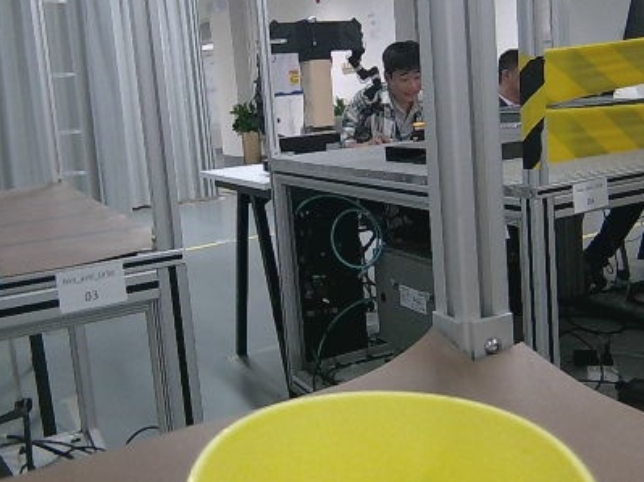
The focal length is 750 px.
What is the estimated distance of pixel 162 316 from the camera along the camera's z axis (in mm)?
967

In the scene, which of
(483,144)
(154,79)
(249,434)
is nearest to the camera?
(249,434)

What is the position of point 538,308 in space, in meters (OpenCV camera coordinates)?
(0.371, 0.116, 1.290)

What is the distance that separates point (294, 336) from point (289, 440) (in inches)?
83.62

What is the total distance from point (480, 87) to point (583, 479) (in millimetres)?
264

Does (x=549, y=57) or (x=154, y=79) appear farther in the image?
(x=549, y=57)

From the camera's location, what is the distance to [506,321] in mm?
411

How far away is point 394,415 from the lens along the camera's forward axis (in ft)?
0.649

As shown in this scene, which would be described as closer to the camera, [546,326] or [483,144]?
[483,144]

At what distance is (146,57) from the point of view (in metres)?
0.925

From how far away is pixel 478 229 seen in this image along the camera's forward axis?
0.403 metres

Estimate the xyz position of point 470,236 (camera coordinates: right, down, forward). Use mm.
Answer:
(80, -3, 402)

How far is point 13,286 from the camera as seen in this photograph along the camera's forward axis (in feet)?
2.960

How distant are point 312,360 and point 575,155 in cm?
127.1

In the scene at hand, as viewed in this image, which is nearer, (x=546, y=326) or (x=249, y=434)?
(x=249, y=434)

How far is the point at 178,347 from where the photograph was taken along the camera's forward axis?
98.0 centimetres

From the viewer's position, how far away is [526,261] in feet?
4.222

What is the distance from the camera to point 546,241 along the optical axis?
1.271 meters

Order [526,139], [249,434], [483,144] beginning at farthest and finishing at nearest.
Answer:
[526,139], [483,144], [249,434]

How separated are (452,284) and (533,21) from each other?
2.998ft

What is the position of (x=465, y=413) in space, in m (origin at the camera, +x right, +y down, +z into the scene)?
(0.037, 0.044, 0.195)

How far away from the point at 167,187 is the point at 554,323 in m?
0.738

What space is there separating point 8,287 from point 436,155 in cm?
67.0
